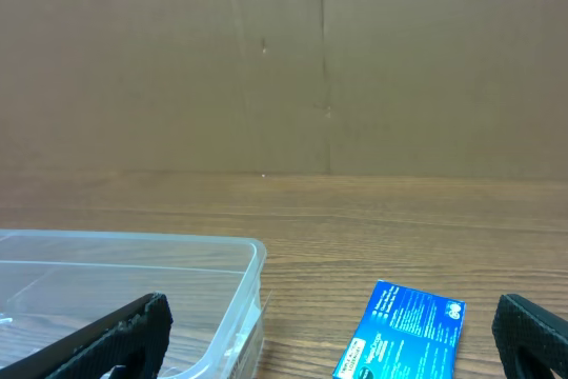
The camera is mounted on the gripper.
how far is the container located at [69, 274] off the gripper centerline, left or right, in millimetres?
Answer:
About 247 millimeters left, I think.
How far ahead of the fingertips, in the direction they point, is the container, in millimetres?
Answer:
I'd say 186 millimeters.
if the hand moves 80 millimeters straight ahead, does it still fall short of the blue box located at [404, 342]
Answer:
Yes
gripper has to go left to reach the blue box?
Answer:
No
